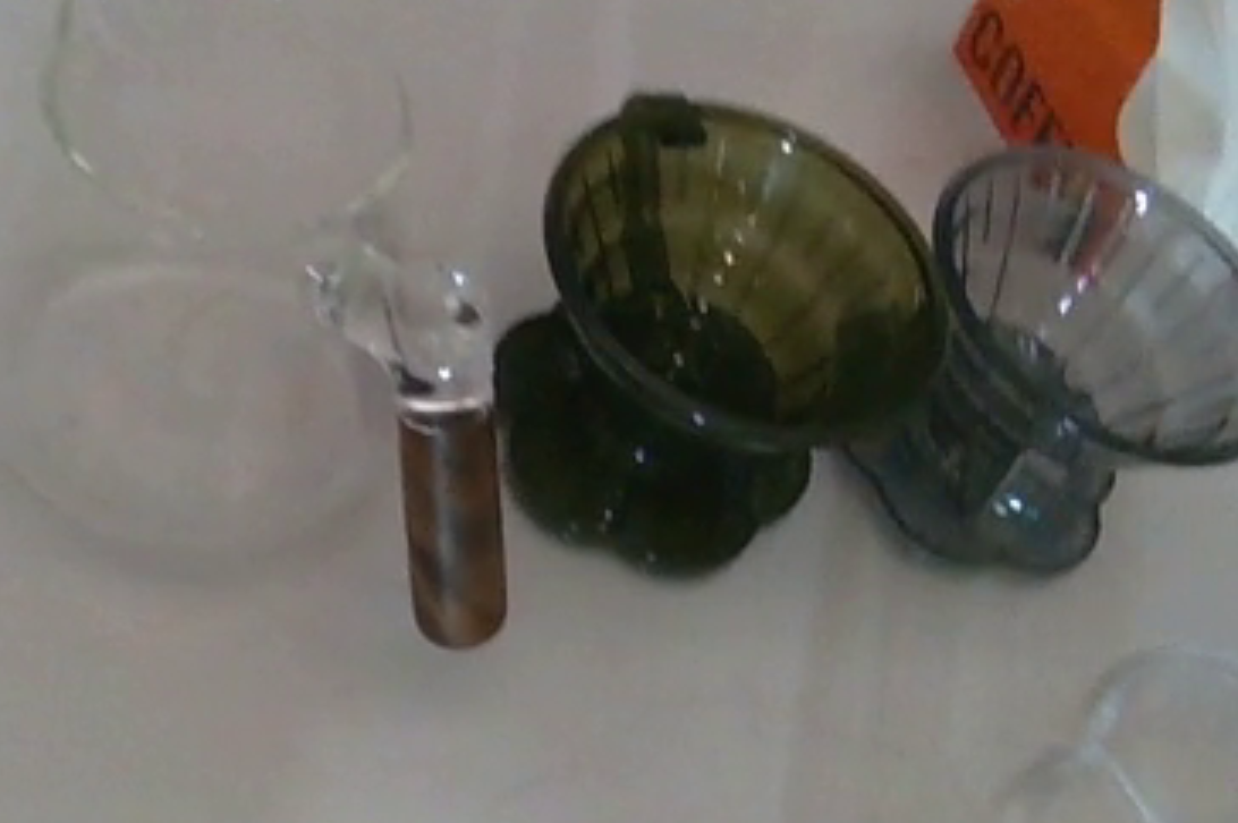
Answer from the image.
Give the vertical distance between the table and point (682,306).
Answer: 0.030 metres
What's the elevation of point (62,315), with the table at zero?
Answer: 0.000 metres
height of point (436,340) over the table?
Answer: 0.101 metres
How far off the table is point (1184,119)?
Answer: 0.067 metres
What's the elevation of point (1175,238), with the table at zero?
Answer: 0.074 metres
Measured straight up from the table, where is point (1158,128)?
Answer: 0.063 metres
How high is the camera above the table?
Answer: 0.309 metres
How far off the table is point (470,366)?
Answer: 0.097 metres
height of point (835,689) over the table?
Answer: 0.000 metres
